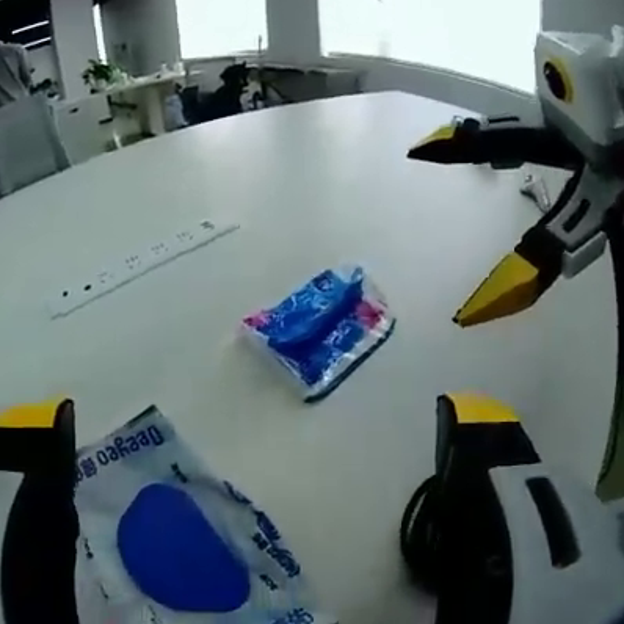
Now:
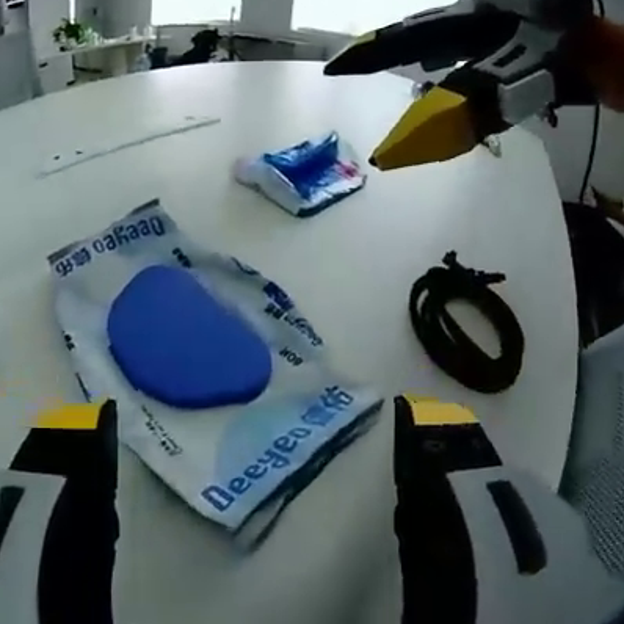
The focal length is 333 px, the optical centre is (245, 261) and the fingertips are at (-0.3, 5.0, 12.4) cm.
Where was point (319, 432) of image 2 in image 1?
out of view
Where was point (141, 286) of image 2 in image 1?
[144, 505]
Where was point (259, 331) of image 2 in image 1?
[244, 556]
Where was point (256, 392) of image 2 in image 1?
[235, 607]
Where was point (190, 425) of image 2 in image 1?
[183, 622]
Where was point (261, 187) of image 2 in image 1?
[267, 364]
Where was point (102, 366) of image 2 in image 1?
[116, 574]
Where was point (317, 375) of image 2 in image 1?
[288, 600]
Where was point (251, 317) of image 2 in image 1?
[239, 542]
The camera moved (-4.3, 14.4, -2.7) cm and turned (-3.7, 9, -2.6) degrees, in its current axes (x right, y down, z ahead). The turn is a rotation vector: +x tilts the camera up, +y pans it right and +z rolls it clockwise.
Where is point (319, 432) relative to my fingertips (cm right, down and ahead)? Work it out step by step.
Same point in image 1: out of view, so can't triangulate
Depth by eye ≈ 13.5 cm
Right of the camera ≈ 3.3 cm
Down from the camera ≈ 7.8 cm
Offset = (right, down, depth) - fingertips = (3.3, 7.8, 13.5) - (-0.3, 5.0, 12.4) = (3.6, 2.8, 1.1) cm
If I closed now, would that point be between the fingertips? no
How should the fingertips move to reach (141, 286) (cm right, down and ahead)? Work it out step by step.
Same point in image 1: (144, 505)
Lens distortion: too large to triangulate
Depth by eye ≈ 20.8 cm
Right of the camera ≈ -6.7 cm
Down from the camera ≈ 1.6 cm
Offset = (right, down, depth) - fingertips = (-6.7, 1.6, 20.8) - (-0.3, 5.0, 12.4) = (-6.4, -3.4, 8.4) cm
If I closed now, would that point be between the fingertips? no
